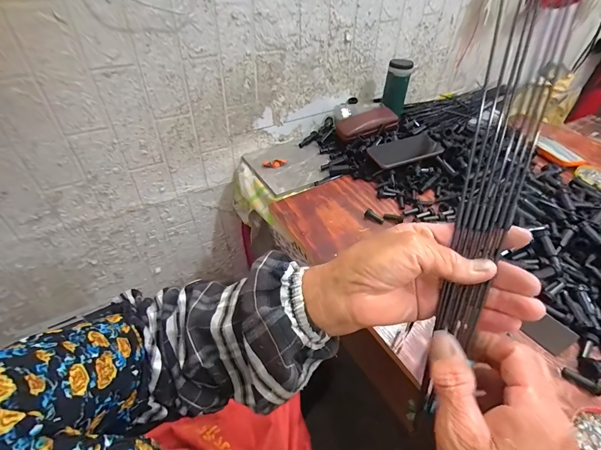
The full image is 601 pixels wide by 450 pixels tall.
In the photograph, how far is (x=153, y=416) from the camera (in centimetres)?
28.1

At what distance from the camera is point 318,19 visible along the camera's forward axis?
27.04 inches

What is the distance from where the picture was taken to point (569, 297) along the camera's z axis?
1.483 feet

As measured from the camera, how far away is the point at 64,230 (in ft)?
2.19

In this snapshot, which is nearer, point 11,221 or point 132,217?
point 11,221

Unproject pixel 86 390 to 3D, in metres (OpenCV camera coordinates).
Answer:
(-0.142, 0.109, 0.200)

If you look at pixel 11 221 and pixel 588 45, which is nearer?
pixel 11 221

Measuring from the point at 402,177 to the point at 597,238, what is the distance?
13.59 inches

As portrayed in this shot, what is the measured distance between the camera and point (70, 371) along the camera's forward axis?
196 mm

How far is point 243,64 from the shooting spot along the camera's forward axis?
665mm

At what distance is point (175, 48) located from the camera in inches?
22.79

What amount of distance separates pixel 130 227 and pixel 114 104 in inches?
11.77

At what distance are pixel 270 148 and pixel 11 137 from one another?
52.5cm

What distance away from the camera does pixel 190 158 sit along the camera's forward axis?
0.73 m

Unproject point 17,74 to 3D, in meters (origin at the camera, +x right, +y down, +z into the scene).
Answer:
(-0.447, -0.238, 0.477)

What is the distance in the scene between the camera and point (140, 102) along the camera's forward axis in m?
0.60

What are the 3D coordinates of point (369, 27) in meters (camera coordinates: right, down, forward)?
(0.174, -0.503, 0.768)

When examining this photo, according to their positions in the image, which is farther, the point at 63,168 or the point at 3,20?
the point at 63,168

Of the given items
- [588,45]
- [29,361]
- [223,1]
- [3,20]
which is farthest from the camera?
[588,45]

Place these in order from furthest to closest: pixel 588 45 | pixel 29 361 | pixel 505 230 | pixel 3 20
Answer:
pixel 588 45, pixel 3 20, pixel 505 230, pixel 29 361

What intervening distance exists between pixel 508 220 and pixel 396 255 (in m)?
0.09

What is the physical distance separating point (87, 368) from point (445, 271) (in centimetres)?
25.5

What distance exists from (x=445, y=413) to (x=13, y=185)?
751 millimetres
